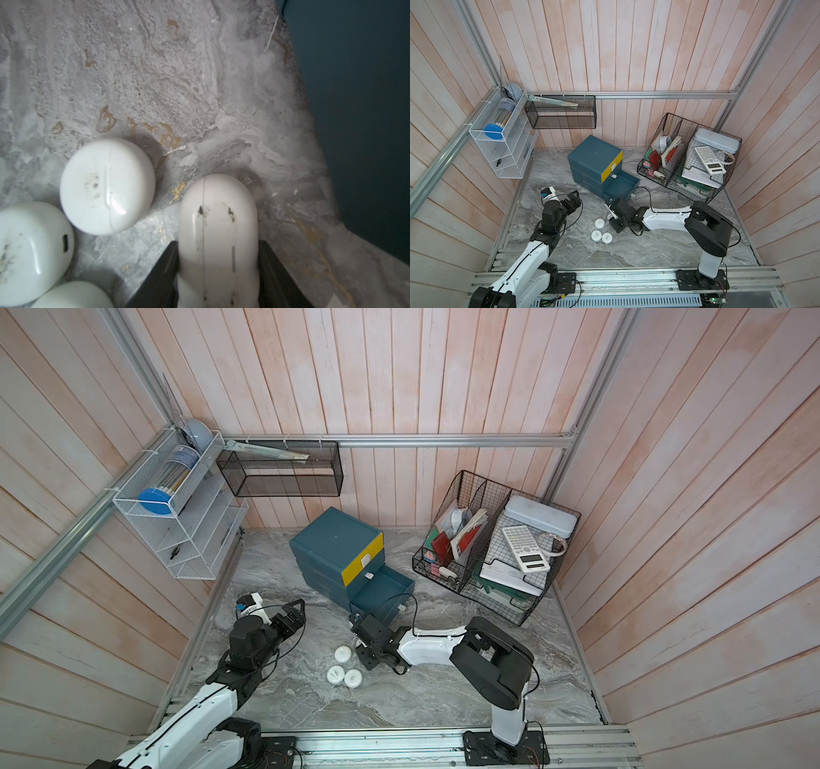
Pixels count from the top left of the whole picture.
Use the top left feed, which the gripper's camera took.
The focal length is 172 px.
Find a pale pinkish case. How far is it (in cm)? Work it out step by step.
Pixel: (218, 226)
Opposite edges: (178, 240), (258, 240)
Size in the image = 258 - 178 = 80 px
Real size ≈ 3.7 cm
Distance from the camera = focal length * real size / size in the image = 172 * 3.7 / 80 = 8.0 cm
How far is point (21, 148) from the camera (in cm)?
11.6
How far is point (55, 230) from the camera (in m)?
0.094
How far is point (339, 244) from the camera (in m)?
0.096
